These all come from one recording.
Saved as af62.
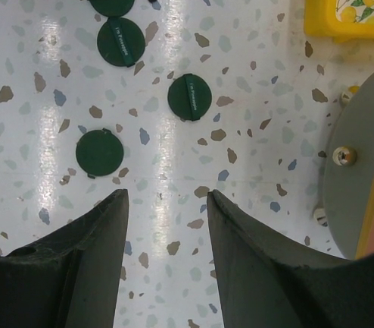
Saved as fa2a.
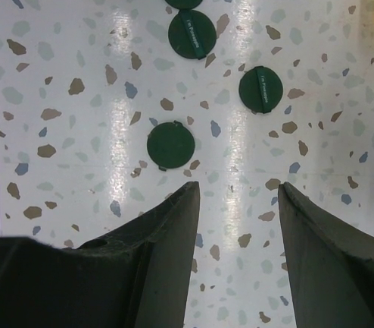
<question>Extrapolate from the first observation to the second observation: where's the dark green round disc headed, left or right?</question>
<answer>Right</answer>
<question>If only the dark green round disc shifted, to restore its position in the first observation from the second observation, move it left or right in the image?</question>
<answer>Left</answer>
